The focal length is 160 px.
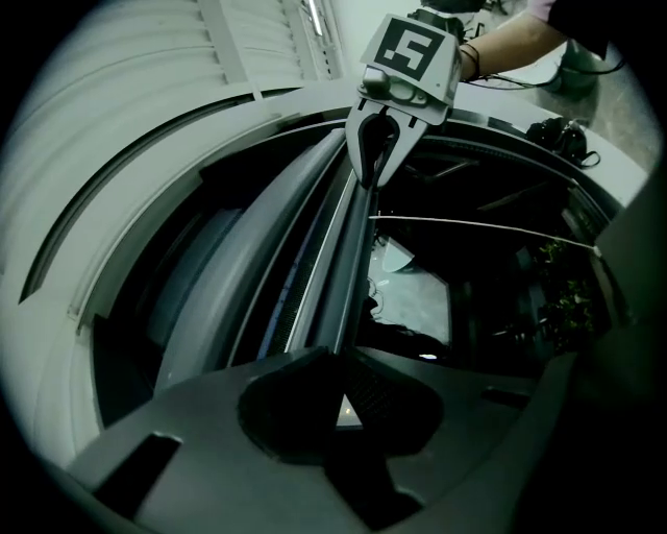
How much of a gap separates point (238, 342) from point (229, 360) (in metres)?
0.020

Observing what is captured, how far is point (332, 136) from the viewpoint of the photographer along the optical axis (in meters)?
0.298

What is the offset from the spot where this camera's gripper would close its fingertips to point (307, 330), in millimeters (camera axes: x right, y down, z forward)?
(-30, -4, 5)

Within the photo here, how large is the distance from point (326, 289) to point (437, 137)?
1.476 feet

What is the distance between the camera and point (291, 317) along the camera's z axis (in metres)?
0.124

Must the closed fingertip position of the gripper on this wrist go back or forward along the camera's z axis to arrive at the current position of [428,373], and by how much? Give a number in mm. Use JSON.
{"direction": "back", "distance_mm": 60}

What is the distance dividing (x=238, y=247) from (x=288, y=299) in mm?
70

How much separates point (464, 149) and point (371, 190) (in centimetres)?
33.4

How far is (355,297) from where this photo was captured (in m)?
0.124

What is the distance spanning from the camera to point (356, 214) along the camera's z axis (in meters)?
0.162

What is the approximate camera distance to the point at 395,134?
0.146 metres

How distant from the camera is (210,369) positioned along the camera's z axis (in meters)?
0.083

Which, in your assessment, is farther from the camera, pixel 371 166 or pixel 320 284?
pixel 371 166

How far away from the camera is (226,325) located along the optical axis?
0.101 m

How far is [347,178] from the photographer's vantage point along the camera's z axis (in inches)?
8.45

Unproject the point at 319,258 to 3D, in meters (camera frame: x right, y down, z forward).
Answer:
(-0.015, -0.007, 0.140)

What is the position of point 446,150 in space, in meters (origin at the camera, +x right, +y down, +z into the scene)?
(0.274, -0.287, 0.290)

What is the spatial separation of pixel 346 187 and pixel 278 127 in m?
1.084

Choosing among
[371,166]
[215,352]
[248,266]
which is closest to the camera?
[215,352]

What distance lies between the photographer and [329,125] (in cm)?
34.9

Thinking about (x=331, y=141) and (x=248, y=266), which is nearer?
(x=248, y=266)

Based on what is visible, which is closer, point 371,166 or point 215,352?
point 215,352

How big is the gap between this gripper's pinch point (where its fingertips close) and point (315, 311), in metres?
0.032

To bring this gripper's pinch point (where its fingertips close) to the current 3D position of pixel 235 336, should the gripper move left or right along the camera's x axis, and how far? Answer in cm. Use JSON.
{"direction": "left", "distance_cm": 8.6}

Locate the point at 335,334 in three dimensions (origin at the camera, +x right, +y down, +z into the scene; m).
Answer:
(-0.001, 0.051, 0.112)

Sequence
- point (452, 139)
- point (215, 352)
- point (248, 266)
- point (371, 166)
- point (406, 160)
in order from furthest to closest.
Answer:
point (452, 139), point (371, 166), point (406, 160), point (248, 266), point (215, 352)
